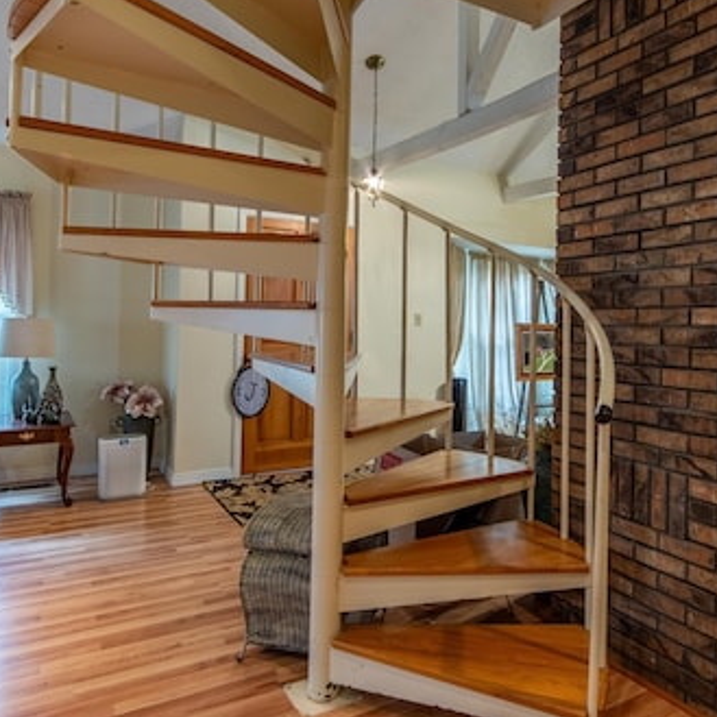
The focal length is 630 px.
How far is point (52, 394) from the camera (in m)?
4.29
